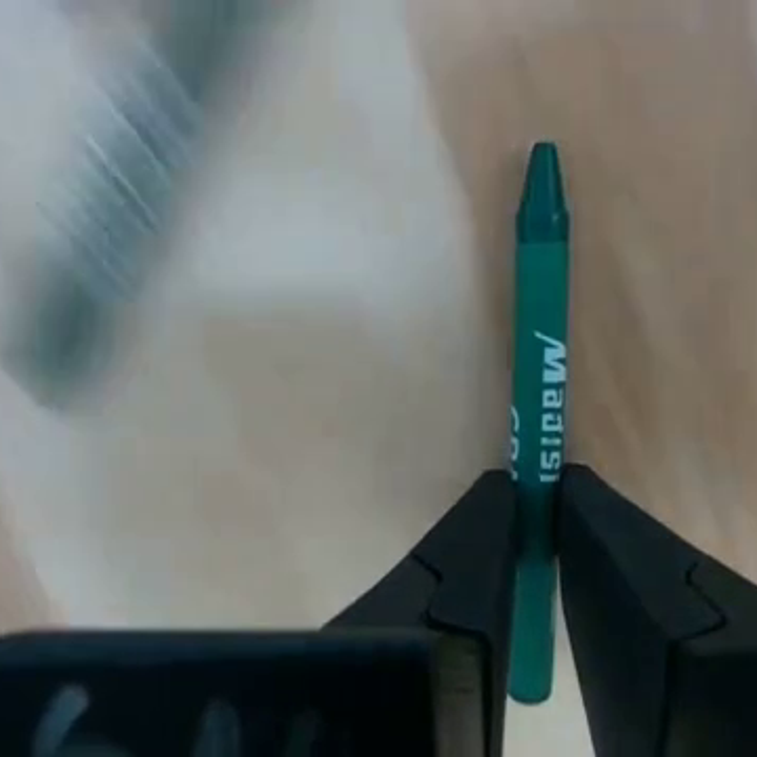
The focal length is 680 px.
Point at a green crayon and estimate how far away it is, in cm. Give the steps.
Pixel: (533, 421)
Opposite edges: (530, 703), (546, 142)
Span in the image = sqrt((546 - 530)^2 + (703 - 142)^2) = 561 px
Physical span: about 8.5 cm
Depth = focal length * physical span / span in the image = 680 * 8.5 / 561 = 10.3 cm
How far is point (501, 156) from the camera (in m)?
0.10
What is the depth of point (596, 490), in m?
0.10
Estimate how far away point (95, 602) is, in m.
0.11
